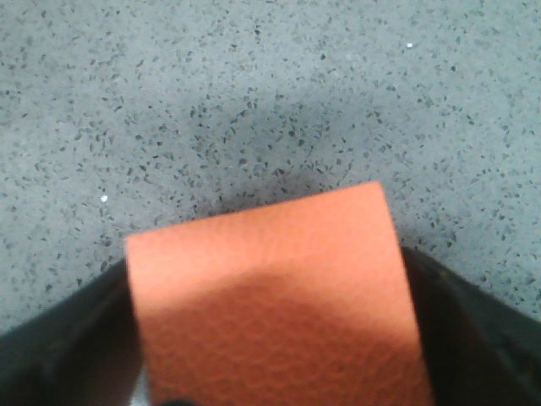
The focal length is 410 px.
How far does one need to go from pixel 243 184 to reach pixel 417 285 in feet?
0.253

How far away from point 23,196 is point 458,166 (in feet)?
0.538

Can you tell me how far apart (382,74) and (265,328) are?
4.84 inches

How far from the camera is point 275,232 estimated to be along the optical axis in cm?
9.3

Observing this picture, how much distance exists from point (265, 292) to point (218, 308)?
10mm

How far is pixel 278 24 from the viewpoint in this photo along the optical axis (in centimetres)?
17.4

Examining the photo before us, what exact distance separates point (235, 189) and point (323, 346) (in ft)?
0.269

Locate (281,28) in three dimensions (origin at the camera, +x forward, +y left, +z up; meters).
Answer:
(0.173, -0.004, 0.065)

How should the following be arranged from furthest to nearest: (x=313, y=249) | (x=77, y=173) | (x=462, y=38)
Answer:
(x=462, y=38) > (x=77, y=173) > (x=313, y=249)

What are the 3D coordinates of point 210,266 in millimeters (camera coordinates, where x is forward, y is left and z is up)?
(88, 13, -17)

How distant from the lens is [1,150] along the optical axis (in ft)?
0.508

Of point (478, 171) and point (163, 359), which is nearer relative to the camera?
point (163, 359)

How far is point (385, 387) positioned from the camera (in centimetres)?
8.4

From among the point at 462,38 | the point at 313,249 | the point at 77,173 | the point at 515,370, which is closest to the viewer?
the point at 515,370

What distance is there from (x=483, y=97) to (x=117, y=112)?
147 millimetres

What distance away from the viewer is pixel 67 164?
155mm

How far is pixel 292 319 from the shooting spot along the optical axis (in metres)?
0.085

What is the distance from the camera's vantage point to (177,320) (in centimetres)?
8.4

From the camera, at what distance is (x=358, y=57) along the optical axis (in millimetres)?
172

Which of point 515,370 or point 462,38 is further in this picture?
point 462,38

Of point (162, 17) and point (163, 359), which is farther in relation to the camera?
point (162, 17)

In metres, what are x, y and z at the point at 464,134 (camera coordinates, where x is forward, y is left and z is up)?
(0.167, -0.077, 0.020)

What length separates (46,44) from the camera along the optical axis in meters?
0.166
